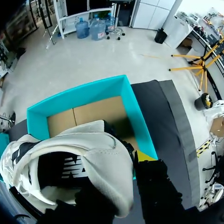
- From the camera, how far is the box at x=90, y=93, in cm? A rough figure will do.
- 32 cm
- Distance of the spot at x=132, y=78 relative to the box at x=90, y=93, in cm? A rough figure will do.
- 116 cm
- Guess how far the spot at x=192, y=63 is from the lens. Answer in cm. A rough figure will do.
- 145 cm
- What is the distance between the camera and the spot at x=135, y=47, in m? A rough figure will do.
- 1.54 m
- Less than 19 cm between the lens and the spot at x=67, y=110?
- no
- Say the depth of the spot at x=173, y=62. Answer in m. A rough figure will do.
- 1.49 m
